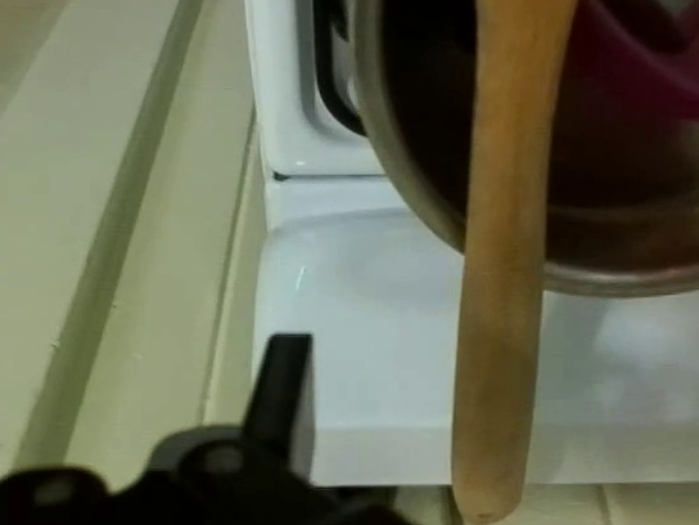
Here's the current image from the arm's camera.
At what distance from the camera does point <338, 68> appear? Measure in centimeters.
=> 35.3 centimeters
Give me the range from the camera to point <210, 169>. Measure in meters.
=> 0.583 meters
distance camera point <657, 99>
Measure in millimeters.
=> 213 millimeters
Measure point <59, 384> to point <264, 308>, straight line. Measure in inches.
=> 4.8 inches
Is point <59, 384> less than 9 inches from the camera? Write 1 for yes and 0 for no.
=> 0
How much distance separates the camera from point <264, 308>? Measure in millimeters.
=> 360 millimeters
